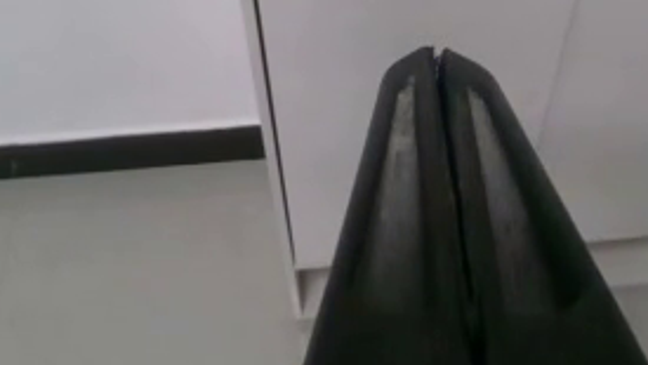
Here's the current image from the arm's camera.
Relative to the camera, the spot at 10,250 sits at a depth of 1.266 m.
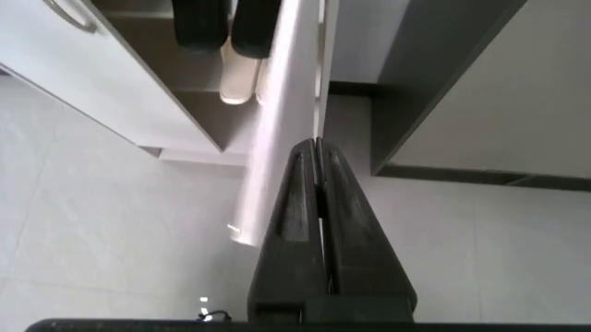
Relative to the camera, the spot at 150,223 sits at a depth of 1.080 m.
